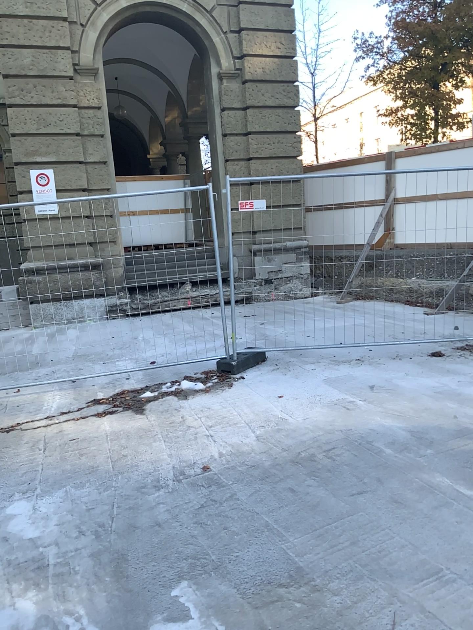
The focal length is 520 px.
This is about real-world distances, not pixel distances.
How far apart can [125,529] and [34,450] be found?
4.89 ft

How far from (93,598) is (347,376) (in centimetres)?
325

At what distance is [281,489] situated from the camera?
300 centimetres

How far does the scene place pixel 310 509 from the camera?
2758mm

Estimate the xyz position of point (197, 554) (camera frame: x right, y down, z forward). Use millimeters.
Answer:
(-182, 1165, 2477)

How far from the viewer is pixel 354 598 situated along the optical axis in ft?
6.82

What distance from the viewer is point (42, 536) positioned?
2756 mm

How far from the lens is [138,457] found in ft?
11.9

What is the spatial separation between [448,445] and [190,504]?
166cm

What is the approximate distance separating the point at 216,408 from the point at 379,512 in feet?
6.68

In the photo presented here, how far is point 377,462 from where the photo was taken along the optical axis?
125 inches

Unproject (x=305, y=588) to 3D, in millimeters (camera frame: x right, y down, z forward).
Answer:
(291, 1165, 2172)

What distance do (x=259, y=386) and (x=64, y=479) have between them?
2110mm

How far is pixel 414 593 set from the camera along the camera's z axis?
2.06 metres

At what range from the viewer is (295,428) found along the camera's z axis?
151 inches

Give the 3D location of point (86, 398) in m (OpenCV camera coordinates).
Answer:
(-1.42, 0.86, 4.97)

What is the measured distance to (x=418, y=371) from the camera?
4.92 m
